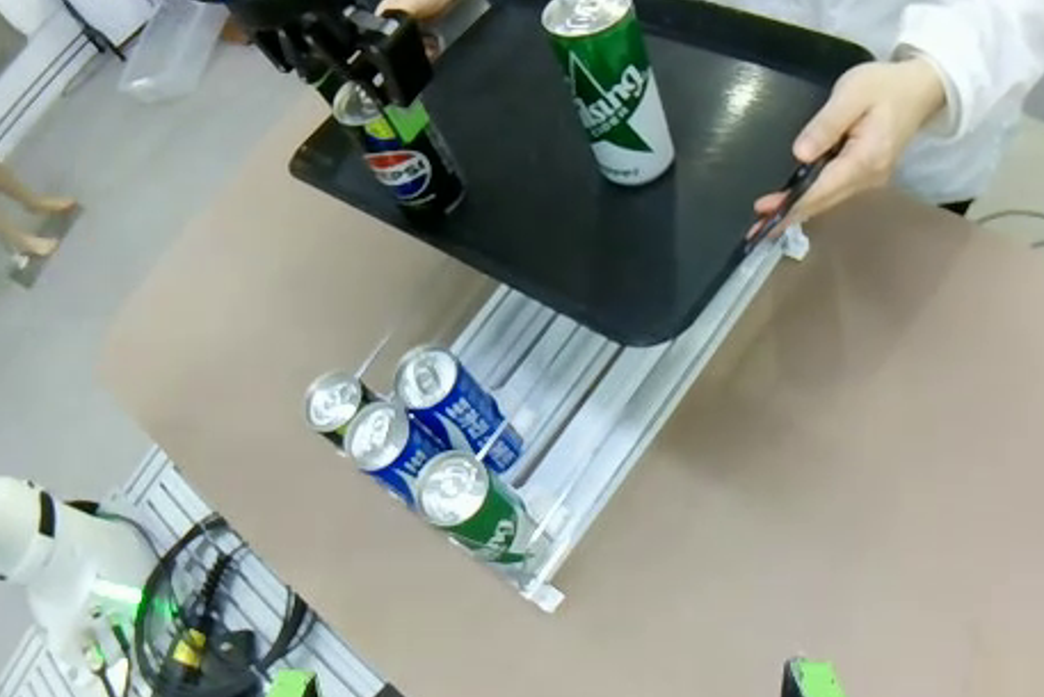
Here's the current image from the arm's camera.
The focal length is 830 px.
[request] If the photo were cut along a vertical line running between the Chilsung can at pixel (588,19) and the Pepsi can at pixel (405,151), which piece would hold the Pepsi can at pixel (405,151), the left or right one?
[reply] left
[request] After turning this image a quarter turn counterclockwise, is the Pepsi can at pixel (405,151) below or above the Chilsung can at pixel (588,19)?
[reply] below
